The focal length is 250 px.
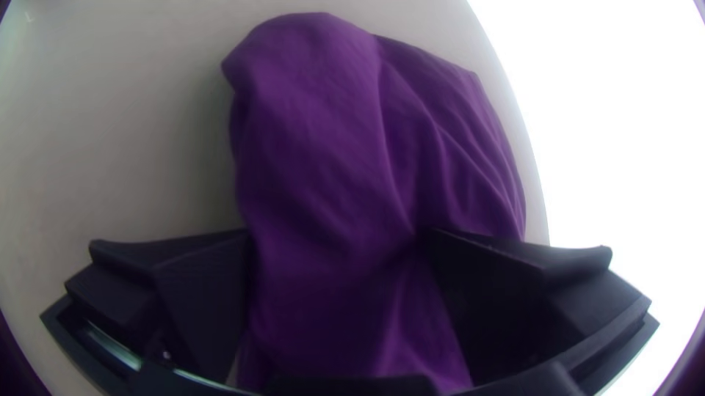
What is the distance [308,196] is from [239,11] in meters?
0.10

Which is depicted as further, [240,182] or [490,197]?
[490,197]

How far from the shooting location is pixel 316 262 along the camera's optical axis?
0.07 m

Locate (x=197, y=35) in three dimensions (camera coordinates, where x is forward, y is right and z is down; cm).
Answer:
(8.7, -7.1, -6.1)

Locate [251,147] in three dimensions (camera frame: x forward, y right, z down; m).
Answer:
(0.073, -0.031, -0.007)

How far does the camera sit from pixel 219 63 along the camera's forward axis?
0.09m

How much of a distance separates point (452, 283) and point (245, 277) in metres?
0.07

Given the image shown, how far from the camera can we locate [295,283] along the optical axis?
7.2cm

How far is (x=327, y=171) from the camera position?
7.5cm

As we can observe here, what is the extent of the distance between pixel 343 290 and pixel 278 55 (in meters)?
0.08

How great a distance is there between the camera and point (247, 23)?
100 millimetres

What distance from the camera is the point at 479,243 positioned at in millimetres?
69

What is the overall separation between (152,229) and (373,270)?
0.08 meters

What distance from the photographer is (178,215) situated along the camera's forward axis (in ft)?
0.25

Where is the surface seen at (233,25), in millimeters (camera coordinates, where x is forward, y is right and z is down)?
(96, -57, -68)

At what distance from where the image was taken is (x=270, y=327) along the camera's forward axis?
0.228ft

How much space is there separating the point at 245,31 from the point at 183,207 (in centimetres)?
8.4

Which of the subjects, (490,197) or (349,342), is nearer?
(349,342)

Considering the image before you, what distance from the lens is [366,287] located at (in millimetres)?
79

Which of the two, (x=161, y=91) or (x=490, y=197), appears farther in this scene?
(x=490, y=197)

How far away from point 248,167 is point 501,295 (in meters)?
0.09
